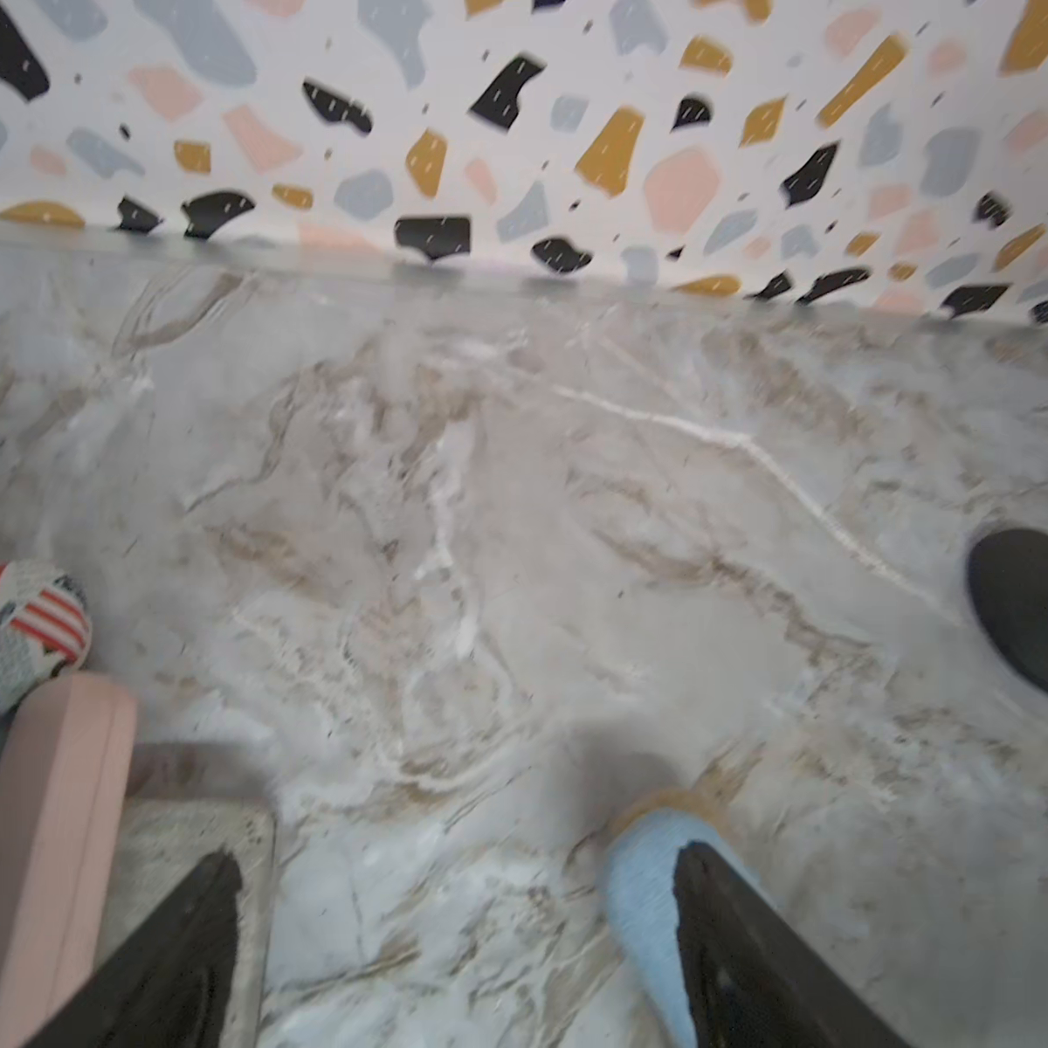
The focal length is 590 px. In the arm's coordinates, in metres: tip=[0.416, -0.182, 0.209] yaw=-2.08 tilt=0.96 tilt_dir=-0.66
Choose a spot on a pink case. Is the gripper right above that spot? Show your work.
Pink case: at (34, 844)
Spot straight below the gripper: (363, 870)
Gap right in the image ≈ -0.112 m
Gap up in the image ≈ 0.007 m
Image right, in the arm's axes = (cos(yaw), sin(yaw)) = (cos(-2.08), sin(-2.08)) = (-0.487, -0.873)
Image up, in the arm's axes = (-sin(yaw), cos(yaw)) = (0.873, -0.487)
Move = gap right · image right + gap up · image up = -0.112 · (-0.487, -0.873) + 0.007 · (0.873, -0.487) = (0.061, 0.094) m
Goal = tip + move = (0.416, -0.182) + (0.061, 0.094) = (0.477, -0.088) m
Length of the move = √(0.061² + 0.094²) = 0.112 m
Lined up (within 0.02 m)? 0.112 ≥ 0.02, so no
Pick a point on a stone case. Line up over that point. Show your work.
Stone case: at (187, 835)
Spot straight below the gripper: (363, 870)
Gap right in the image ≈ -0.072 m
Gap up in the image ≈ 0.012 m
Image right, in the arm's axes = (cos(yaw), sin(yaw)) = (cos(-2.08), sin(-2.08)) = (-0.487, -0.873)
Image up, in the arm's axes = (-sin(yaw), cos(yaw)) = (0.873, -0.487)
Move = gap right · image right + gap up · image up = -0.072 · (-0.487, -0.873) + 0.012 · (0.873, -0.487) = (0.046, 0.057) m
Goal = tip + move = (0.416, -0.182) + (0.046, 0.057) = (0.462, -0.125) m
Length of the move = √(0.046² + 0.057²) = 0.073 m
Lined up before moving (within 0.02 m)? 0.073 ≥ 0.02, so no
